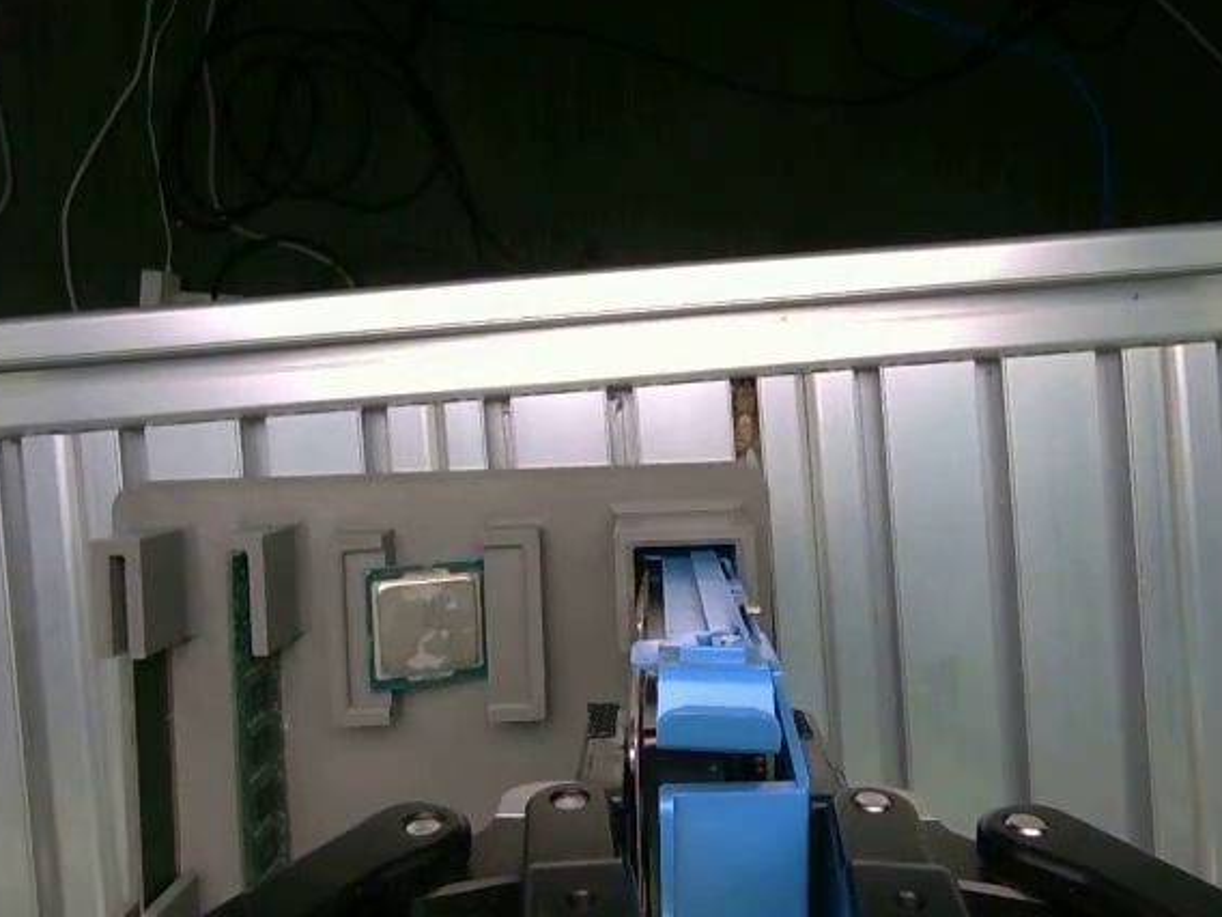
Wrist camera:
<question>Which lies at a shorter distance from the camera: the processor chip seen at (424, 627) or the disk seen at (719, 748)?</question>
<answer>the disk</answer>
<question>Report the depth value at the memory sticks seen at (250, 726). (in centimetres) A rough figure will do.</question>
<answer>25 cm</answer>
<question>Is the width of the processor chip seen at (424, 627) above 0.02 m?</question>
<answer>yes</answer>
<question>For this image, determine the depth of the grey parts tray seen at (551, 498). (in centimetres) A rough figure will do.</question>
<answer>27 cm</answer>
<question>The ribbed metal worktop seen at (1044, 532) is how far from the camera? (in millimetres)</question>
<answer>277 mm</answer>
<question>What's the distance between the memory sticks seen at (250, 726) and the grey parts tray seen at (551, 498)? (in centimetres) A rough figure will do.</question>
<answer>11 cm</answer>
